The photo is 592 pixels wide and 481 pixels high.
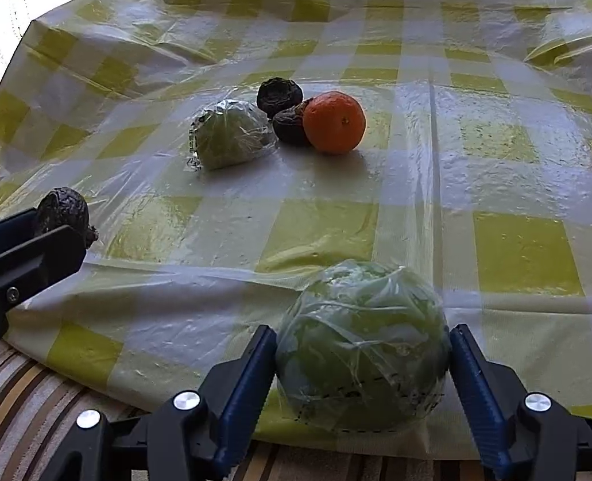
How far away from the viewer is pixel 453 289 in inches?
5.89

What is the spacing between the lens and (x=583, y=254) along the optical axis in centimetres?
14.4

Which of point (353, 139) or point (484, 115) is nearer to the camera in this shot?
point (353, 139)

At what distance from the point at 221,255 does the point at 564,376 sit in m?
0.18

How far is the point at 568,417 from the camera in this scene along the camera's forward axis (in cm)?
5.5

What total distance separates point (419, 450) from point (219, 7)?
633mm

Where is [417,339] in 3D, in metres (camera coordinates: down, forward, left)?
(0.029, 0.095, -0.034)

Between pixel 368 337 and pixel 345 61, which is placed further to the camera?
pixel 345 61

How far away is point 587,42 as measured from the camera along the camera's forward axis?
0.27 metres

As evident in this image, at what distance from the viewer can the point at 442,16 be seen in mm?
411

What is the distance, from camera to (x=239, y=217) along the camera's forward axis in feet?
0.69

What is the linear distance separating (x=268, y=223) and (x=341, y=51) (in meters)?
0.32

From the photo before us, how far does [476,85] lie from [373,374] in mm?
321

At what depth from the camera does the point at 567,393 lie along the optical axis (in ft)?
0.34

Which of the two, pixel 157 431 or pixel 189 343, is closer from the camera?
pixel 157 431

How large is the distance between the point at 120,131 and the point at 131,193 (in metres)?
0.14

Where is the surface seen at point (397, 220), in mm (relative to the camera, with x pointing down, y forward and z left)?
(-11, 185, -55)

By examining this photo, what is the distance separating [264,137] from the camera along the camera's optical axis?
24.4 cm

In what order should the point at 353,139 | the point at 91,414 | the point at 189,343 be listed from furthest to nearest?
the point at 353,139
the point at 189,343
the point at 91,414

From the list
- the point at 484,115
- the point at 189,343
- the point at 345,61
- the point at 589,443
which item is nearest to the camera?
the point at 589,443

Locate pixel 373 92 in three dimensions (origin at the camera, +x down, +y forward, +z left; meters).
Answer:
(-0.138, 0.302, -0.067)

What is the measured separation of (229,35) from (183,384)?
0.50 metres

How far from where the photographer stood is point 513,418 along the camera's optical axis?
62 millimetres
